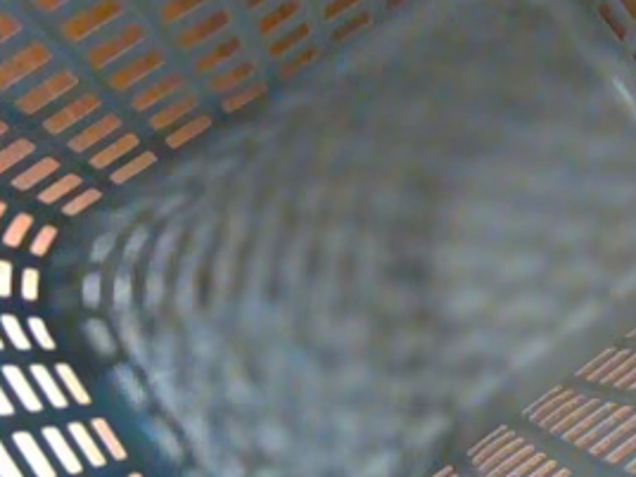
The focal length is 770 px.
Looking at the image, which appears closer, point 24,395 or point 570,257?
point 24,395

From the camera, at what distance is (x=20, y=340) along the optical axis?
1.381ft

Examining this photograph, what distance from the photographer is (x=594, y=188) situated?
1.454 ft

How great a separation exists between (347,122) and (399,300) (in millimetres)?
111

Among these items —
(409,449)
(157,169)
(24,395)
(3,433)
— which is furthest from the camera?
(157,169)

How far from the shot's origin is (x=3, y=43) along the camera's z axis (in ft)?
1.094

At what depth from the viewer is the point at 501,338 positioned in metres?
0.434

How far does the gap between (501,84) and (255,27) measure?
15.0 centimetres

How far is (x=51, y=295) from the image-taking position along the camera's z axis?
46.3 cm

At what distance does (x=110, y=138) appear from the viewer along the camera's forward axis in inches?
16.72

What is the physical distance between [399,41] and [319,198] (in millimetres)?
108

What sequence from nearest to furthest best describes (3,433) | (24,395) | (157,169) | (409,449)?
(3,433) < (24,395) < (409,449) < (157,169)

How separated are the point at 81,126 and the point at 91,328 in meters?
0.122

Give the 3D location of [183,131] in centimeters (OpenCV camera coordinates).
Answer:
(-7.2, -5.9, 45.8)

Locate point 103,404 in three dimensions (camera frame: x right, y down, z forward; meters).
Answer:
(-0.116, 0.093, 0.449)

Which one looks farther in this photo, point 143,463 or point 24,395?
point 143,463

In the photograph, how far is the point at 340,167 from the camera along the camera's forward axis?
1.525ft

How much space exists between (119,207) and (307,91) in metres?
0.127

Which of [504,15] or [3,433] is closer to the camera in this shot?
[3,433]

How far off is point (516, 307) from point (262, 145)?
17.7cm

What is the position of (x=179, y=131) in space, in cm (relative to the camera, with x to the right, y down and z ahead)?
(-7.4, -5.8, 45.7)

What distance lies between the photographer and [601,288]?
1.415ft

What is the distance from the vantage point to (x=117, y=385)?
0.456 metres
